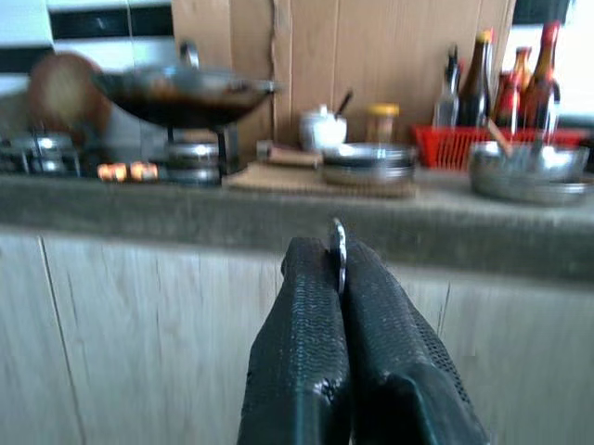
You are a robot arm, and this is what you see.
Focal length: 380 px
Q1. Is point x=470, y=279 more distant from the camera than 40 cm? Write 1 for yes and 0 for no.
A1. 1

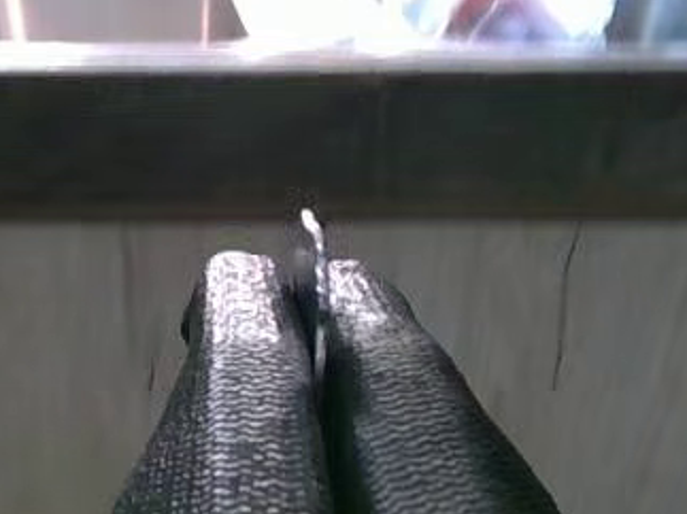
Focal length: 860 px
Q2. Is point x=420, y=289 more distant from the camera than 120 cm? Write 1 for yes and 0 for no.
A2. 0

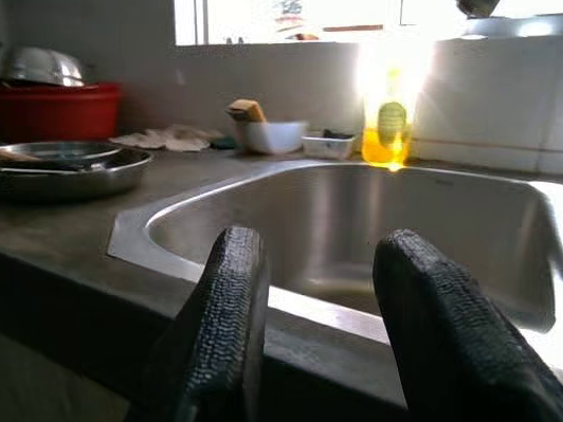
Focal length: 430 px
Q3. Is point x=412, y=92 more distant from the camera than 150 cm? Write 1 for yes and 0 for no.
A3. 0

